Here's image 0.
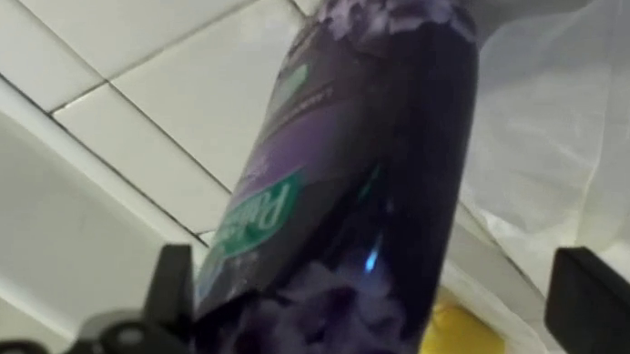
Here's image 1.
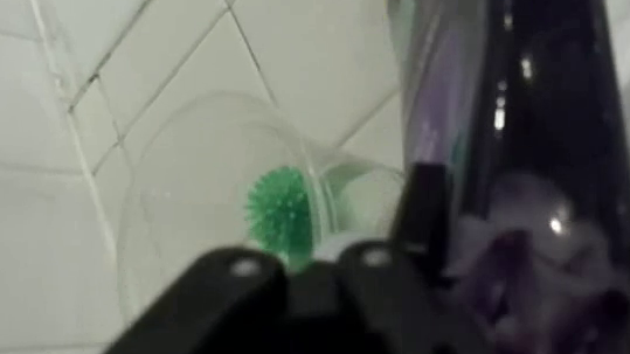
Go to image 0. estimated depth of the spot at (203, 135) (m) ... 0.318
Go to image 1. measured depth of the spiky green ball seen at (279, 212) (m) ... 0.347
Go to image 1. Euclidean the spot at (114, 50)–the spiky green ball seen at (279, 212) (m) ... 0.227
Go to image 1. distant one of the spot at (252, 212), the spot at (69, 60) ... spot at (69, 60)
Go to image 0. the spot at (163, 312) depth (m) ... 0.124
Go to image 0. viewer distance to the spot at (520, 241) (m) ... 0.298
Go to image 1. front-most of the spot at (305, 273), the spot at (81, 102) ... spot at (305, 273)
